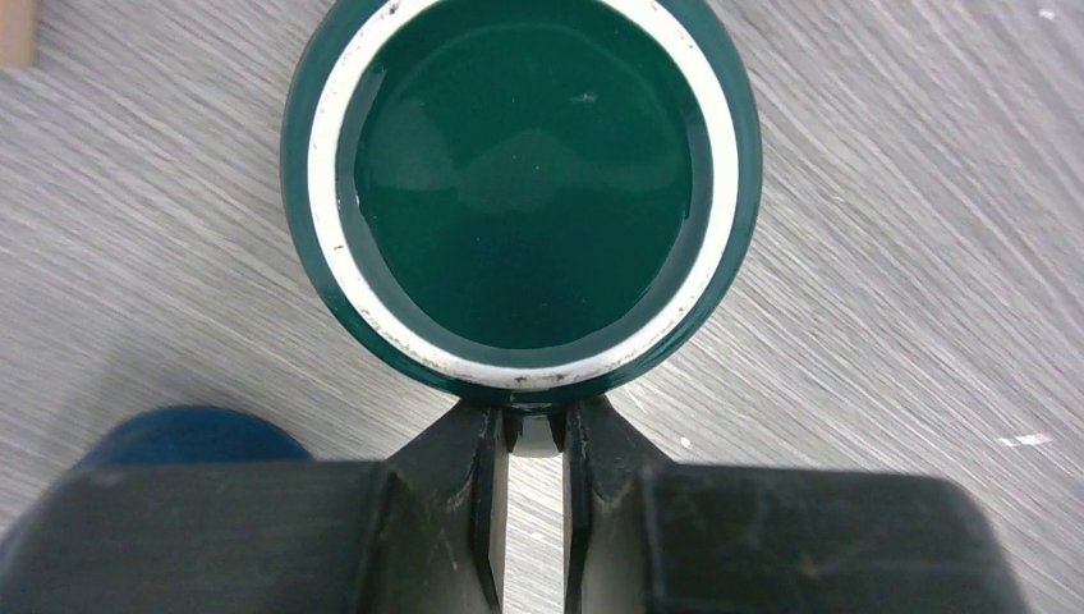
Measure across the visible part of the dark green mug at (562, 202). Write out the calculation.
Actual size ≈ 8.4 cm
Edge pixels: (285, 202), (757, 202)
Apparent size = 757 − 285 = 472 px
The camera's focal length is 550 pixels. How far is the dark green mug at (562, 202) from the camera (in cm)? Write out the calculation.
Distance from the camera = focal length × actual size ÷ apparent size = 550 × 8.4 ÷ 472 = 9.8 cm
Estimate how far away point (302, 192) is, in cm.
9.7
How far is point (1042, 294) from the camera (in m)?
0.214
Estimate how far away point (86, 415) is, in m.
0.186
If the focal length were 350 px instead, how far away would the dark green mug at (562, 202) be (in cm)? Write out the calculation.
Distance from the camera = focal length × actual size ÷ apparent size = 350 × 8.4 ÷ 472 = 6.2 cm
